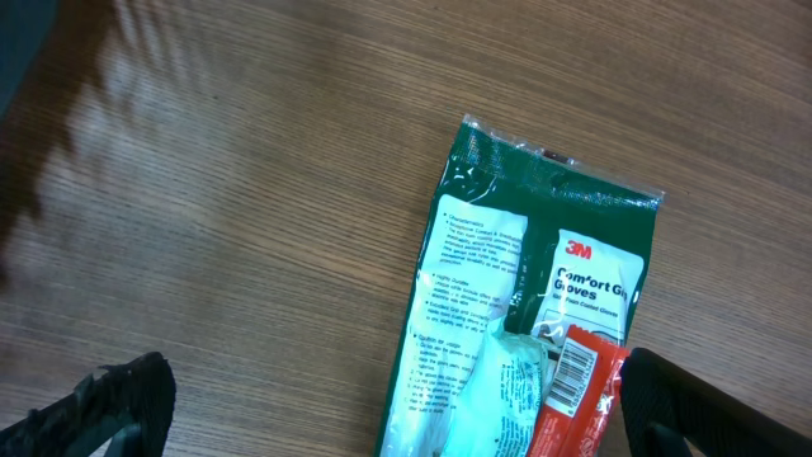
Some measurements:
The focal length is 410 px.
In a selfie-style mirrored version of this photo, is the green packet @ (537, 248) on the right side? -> no
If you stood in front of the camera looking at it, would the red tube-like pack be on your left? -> yes
